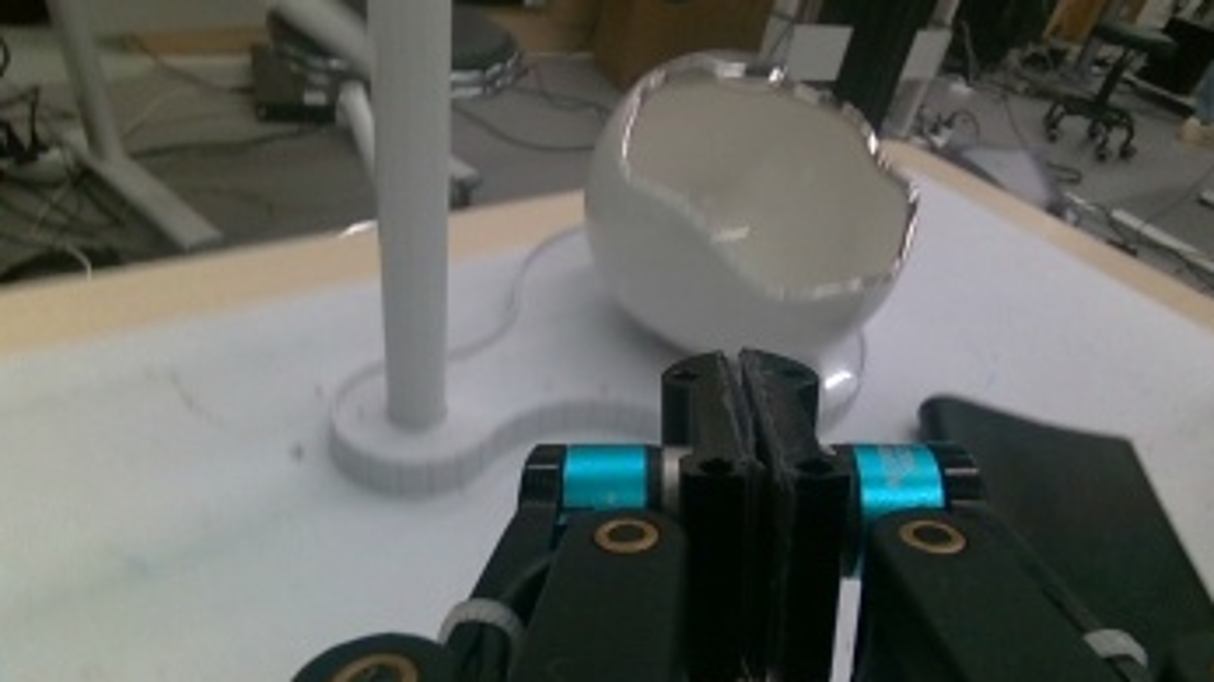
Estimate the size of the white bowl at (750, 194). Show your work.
Actual size ≈ 12.2 cm
Opposite edges: (598, 143), (886, 287)
Apparent size = √((886 - 598)² + (287 - 143)²) = 322 px
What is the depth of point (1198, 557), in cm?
31.9
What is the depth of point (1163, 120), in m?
3.664
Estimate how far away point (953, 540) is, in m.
0.073
